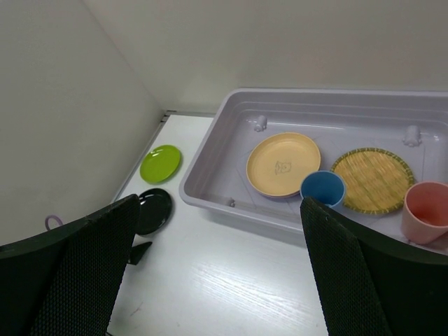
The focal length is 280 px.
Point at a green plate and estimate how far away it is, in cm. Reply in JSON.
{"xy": [161, 164], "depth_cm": 92.5}
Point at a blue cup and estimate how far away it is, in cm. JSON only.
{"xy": [324, 185], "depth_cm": 59.2}
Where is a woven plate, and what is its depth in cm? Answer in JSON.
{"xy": [379, 178], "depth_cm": 64.3}
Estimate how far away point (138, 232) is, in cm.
79.9
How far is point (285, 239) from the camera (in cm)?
65.2
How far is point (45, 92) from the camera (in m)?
0.725
